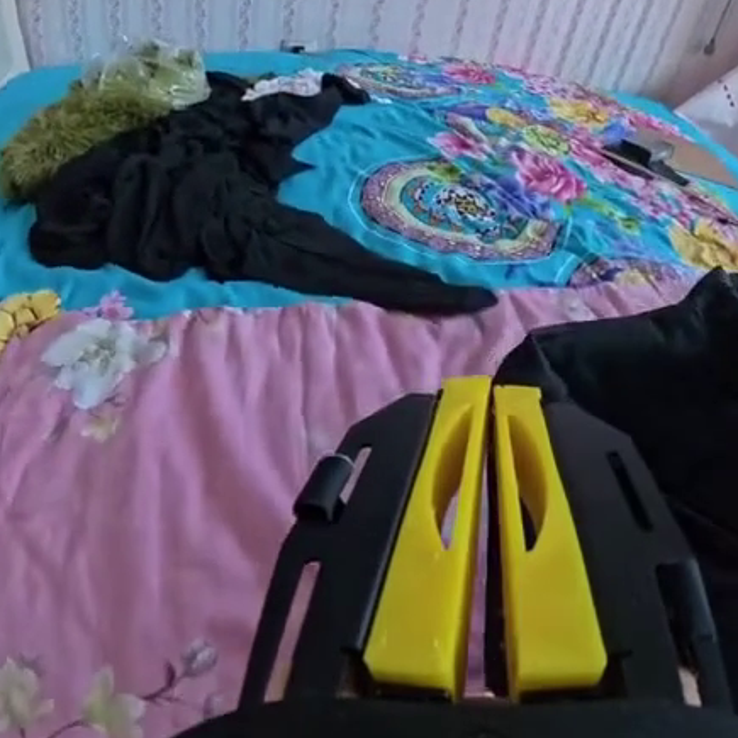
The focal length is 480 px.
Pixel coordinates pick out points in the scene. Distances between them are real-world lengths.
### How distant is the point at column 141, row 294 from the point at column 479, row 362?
456 millimetres.

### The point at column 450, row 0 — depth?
1444 millimetres.

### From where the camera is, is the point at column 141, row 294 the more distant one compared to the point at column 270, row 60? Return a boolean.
False

